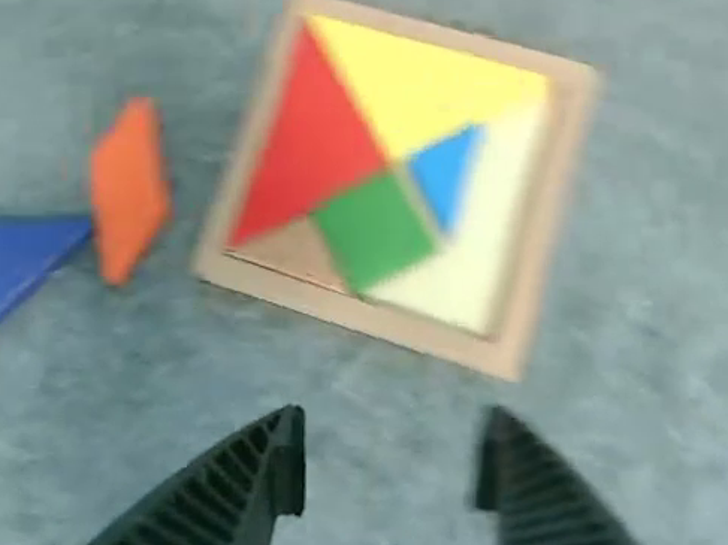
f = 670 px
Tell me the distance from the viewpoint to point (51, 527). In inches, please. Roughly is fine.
Maybe 9 in.
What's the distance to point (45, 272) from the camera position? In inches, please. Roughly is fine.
Roughly 10 in.
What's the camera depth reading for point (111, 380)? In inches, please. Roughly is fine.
It's roughly 10 in from the lens.
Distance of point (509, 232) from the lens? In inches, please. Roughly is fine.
Maybe 10 in.
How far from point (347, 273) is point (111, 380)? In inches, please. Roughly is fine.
About 4 in, straight-line.
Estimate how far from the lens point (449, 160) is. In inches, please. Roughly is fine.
Around 10 in.
